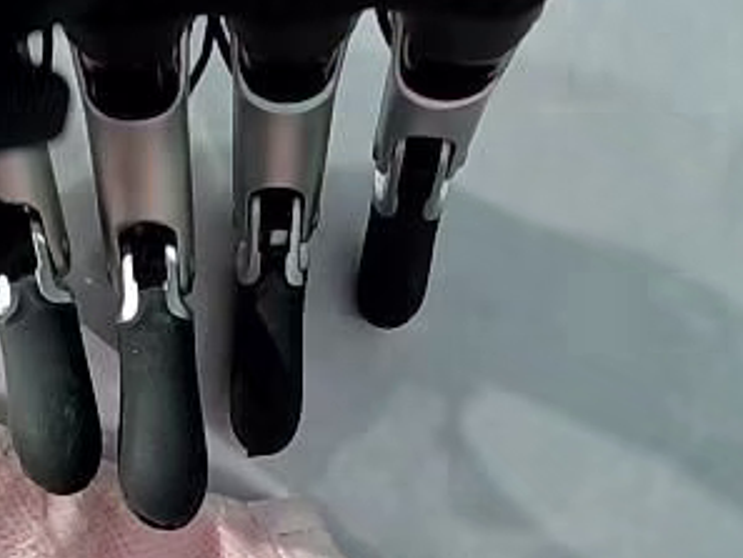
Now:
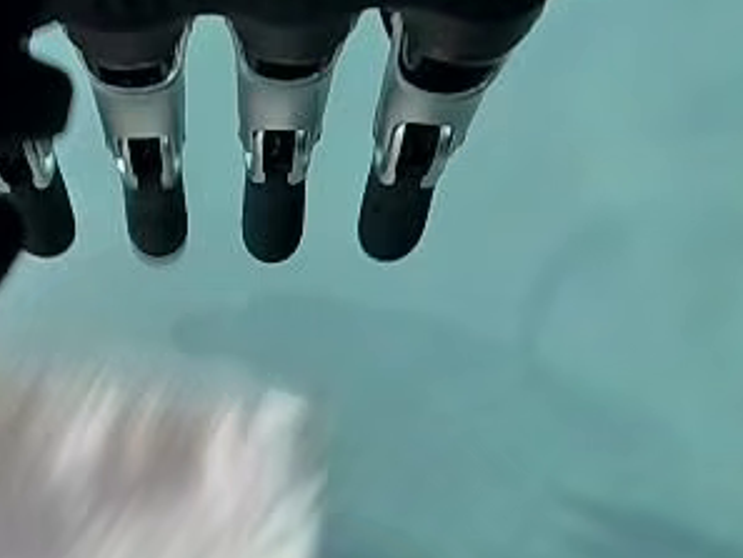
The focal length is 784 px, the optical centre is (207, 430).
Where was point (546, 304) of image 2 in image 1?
out of view
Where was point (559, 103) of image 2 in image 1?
out of view
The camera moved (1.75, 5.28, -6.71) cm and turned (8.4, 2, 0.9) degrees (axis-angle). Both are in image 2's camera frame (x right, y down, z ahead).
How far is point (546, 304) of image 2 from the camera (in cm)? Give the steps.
Same point in image 1: out of view, so can't triangulate
Estimated depth: about 27.6 cm
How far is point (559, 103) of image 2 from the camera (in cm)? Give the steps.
Same point in image 1: out of view, so can't triangulate
Estimated depth: about 26.0 cm
